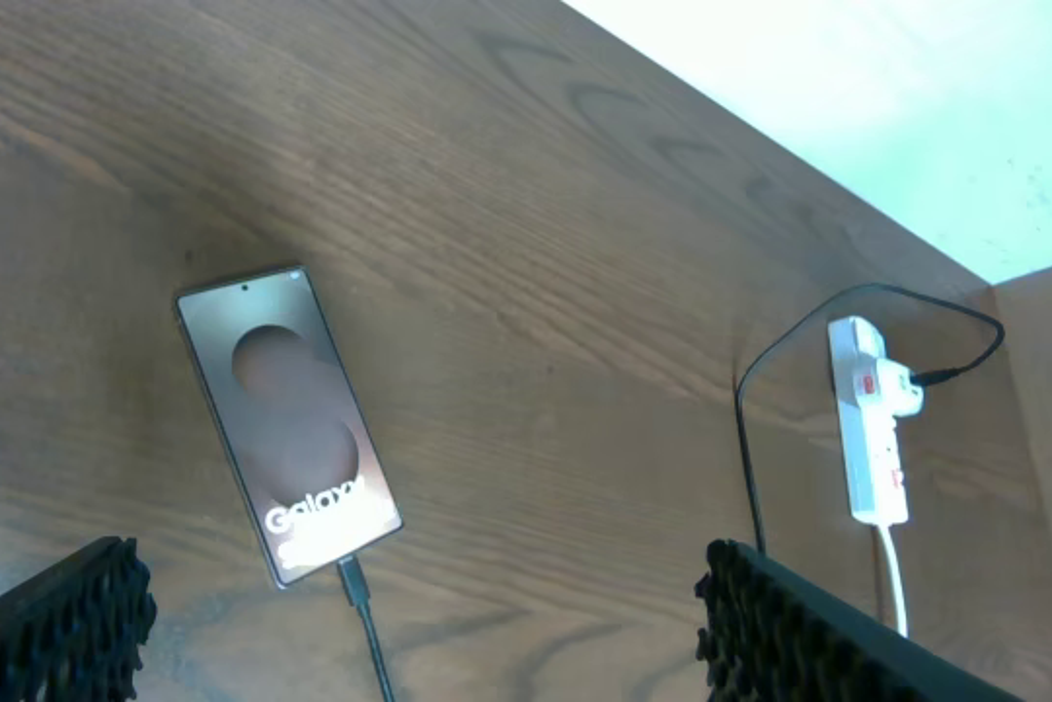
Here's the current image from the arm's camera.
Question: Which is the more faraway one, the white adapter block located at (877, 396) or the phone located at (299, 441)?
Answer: It's the white adapter block.

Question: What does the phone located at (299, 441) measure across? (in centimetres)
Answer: Approximately 7.4 centimetres.

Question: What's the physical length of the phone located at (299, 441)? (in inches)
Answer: I'd guess 6.2 inches.

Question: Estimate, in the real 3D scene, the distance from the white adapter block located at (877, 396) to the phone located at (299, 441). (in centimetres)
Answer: Best guess: 54.1 centimetres.

